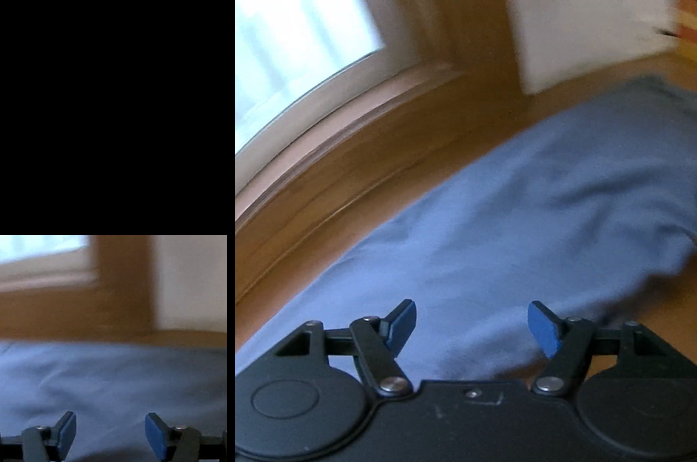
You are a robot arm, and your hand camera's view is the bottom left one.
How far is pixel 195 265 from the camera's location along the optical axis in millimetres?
380

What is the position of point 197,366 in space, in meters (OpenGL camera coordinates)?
(0.111, -0.023, -0.292)

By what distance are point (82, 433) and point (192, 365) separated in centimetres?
16.7

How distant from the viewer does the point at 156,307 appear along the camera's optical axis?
436mm

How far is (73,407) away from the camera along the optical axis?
0.26 metres

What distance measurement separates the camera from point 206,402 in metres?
0.24

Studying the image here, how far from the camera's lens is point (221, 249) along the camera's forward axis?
0.35m

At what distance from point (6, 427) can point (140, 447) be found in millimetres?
160

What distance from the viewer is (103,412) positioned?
0.25 metres

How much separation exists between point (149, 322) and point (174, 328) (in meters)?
0.05

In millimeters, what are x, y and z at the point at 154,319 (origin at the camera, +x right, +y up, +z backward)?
(80, 57, -445)

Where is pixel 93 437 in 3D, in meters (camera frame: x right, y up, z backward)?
(-0.020, -0.089, -0.219)

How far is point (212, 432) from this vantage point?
0.21 meters

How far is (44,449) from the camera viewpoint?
0.247 ft

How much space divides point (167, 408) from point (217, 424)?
0.06 metres

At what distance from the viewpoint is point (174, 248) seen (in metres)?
0.38
